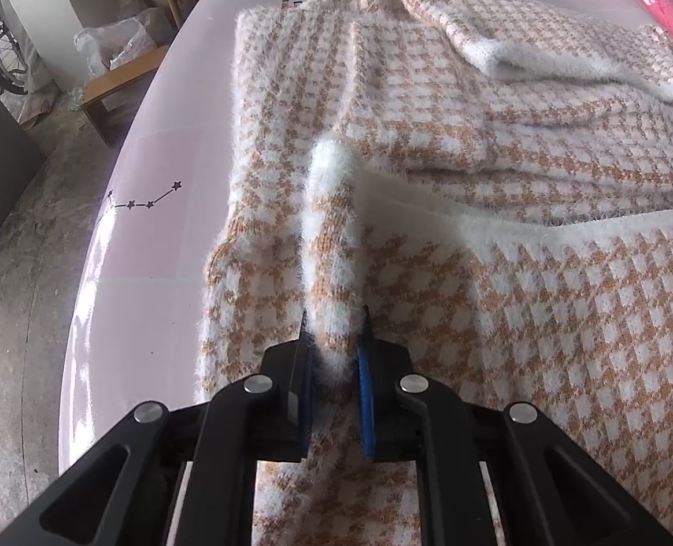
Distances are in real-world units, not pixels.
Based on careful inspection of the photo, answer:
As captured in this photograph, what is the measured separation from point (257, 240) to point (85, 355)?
0.114 meters

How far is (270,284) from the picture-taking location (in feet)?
0.431

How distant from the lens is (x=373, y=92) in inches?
6.09

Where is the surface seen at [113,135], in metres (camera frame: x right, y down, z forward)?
(-0.690, -0.402, 0.871)

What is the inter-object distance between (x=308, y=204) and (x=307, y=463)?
0.087 meters

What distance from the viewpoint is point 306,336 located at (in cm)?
10.6

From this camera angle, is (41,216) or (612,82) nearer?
(612,82)

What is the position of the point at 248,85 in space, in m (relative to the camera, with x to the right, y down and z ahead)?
(-0.048, -0.101, 0.168)

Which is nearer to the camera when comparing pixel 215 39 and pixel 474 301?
pixel 474 301

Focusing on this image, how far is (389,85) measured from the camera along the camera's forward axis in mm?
156

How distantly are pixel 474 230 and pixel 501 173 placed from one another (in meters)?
0.034

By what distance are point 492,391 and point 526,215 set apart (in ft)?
0.243

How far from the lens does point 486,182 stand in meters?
0.137

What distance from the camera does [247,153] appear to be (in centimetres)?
15.1

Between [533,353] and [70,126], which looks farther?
[70,126]

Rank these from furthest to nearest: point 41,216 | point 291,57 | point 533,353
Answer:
point 41,216
point 291,57
point 533,353

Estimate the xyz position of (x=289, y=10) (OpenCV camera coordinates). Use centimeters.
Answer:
(-3.2, -17.5, 18.9)

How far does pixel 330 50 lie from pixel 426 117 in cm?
8.2

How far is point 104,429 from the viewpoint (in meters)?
0.131

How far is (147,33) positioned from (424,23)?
1.246 meters

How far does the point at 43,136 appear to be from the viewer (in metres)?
0.944

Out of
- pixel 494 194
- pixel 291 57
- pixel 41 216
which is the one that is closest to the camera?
pixel 494 194

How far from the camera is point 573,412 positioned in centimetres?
10.4
